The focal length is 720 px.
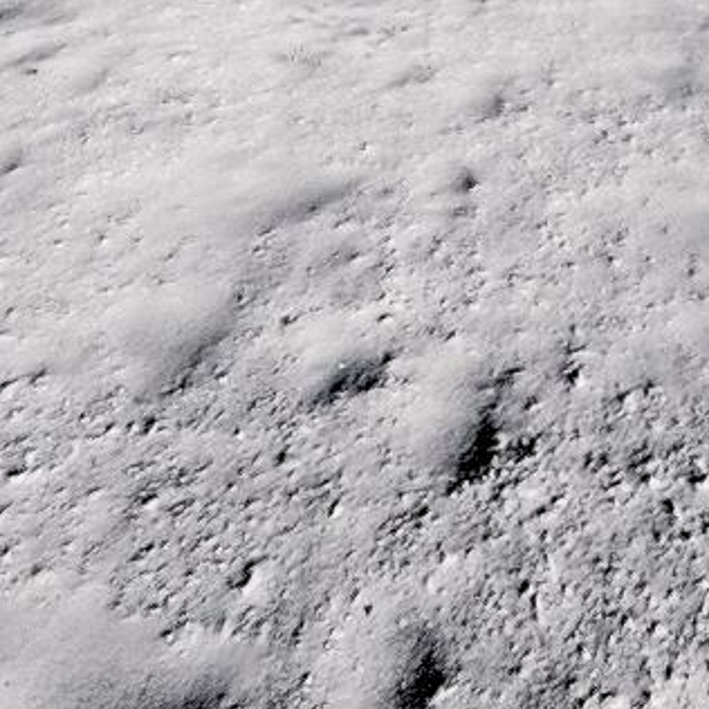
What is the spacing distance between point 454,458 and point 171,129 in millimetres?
4677

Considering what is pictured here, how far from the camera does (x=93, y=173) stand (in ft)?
22.5

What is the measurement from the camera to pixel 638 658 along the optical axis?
3.38m

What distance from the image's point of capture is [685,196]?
5881 millimetres

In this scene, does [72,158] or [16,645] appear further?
[72,158]

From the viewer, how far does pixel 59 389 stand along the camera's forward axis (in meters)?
5.27

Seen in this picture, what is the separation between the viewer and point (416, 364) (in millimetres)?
4991

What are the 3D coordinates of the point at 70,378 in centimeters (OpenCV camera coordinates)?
(-185, 14, 532)

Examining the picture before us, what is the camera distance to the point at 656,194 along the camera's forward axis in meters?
5.94

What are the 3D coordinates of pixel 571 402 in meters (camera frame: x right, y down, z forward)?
(1.43, 0.31, 4.53)

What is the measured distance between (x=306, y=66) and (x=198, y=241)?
3031mm

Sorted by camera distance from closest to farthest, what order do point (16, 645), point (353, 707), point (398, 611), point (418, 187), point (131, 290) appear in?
point (353, 707) → point (398, 611) → point (16, 645) → point (131, 290) → point (418, 187)

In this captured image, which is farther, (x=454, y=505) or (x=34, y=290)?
(x=34, y=290)

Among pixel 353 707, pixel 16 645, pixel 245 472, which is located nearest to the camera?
pixel 353 707

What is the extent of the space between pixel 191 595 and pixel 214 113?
16.5 ft

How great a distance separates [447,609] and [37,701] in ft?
6.53

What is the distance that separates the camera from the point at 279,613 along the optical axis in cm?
391

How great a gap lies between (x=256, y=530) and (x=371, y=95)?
16.3 ft

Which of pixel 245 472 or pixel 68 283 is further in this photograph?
pixel 68 283

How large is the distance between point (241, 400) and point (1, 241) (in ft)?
8.98

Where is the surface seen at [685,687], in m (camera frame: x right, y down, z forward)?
(1.57, 1.58, 3.25)

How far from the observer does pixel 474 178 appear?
6320 millimetres

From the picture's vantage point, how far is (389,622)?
12.3ft
